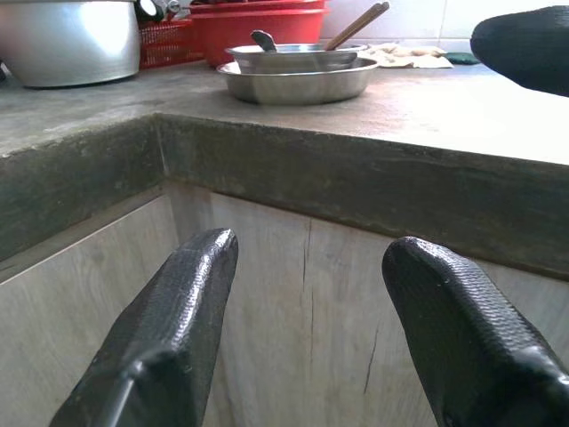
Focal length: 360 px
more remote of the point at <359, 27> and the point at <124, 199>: the point at <124, 199>
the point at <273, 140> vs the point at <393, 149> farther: the point at <273, 140>
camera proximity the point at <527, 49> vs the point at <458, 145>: the point at <527, 49>
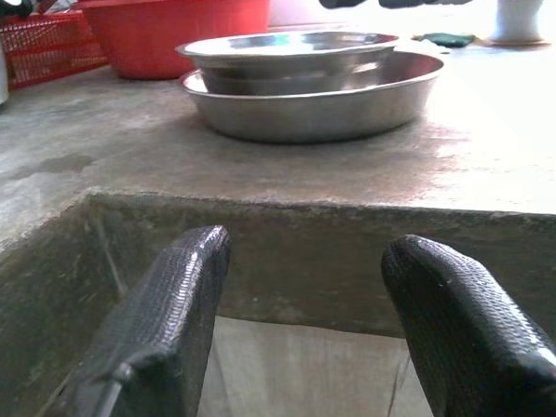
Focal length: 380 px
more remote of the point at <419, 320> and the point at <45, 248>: the point at <45, 248>
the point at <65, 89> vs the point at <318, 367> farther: the point at <65, 89>
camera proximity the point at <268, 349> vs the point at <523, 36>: the point at <268, 349>
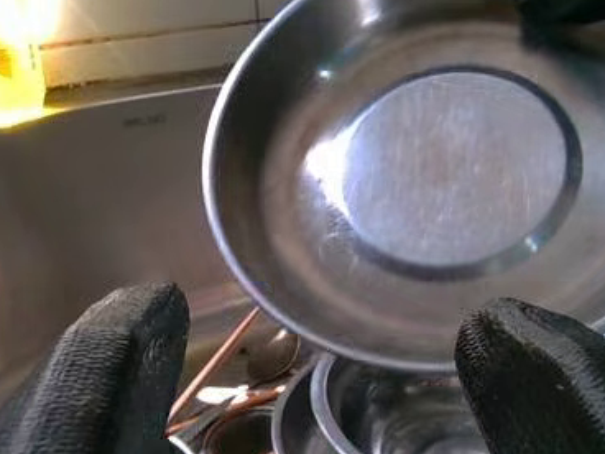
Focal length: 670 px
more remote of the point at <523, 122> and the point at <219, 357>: the point at <219, 357>
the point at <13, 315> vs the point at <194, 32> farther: the point at <194, 32>
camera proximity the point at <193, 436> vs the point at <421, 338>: the point at <421, 338>
